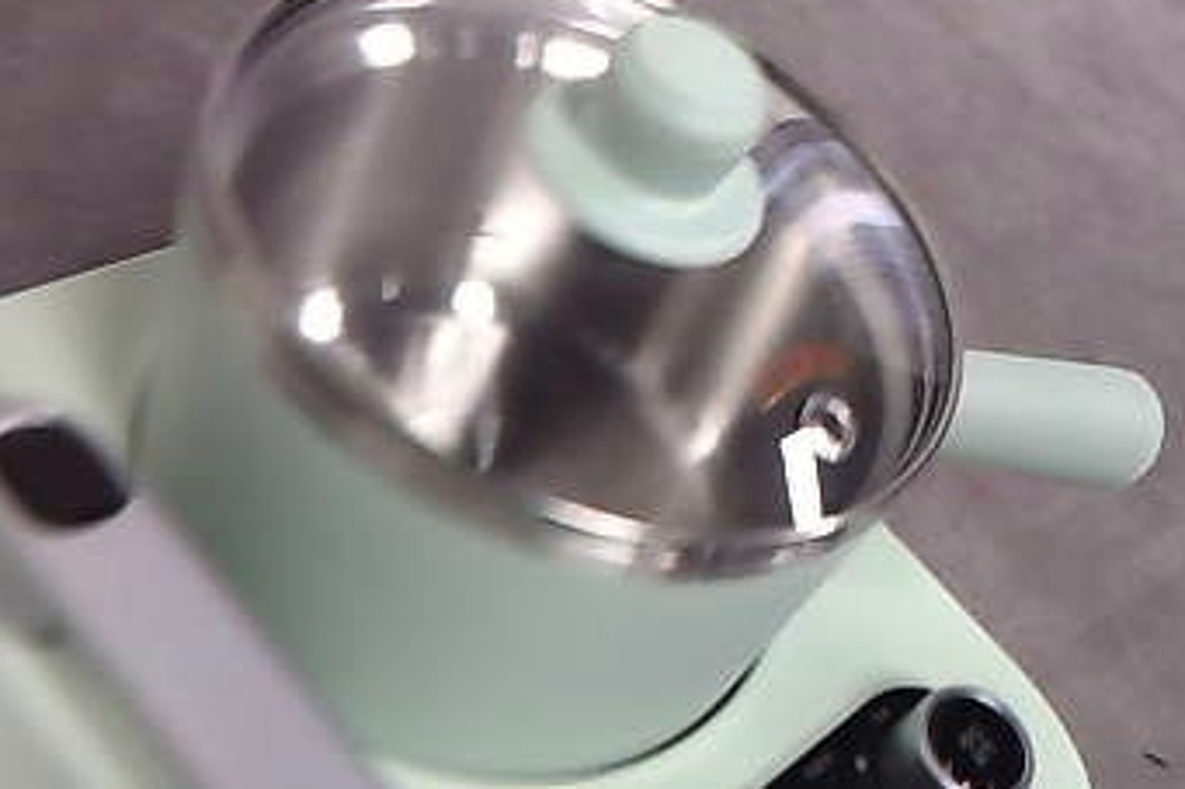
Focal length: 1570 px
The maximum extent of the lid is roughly 0.151 meters.
